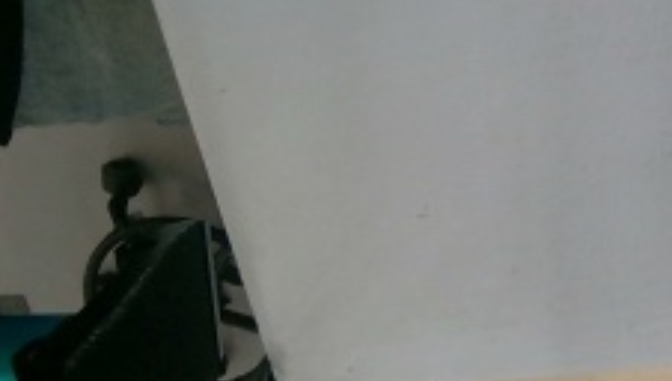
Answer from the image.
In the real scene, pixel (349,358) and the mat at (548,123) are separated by 16.9 centimeters, point to point.
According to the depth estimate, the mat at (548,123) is 28.4 centimeters from the camera.
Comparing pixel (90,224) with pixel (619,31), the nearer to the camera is pixel (619,31).
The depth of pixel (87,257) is 127.7 centimeters.
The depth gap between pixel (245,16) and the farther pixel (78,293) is 102.9 centimeters.
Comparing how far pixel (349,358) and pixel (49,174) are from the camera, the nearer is pixel (349,358).
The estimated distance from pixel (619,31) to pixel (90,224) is 114.4 centimeters.
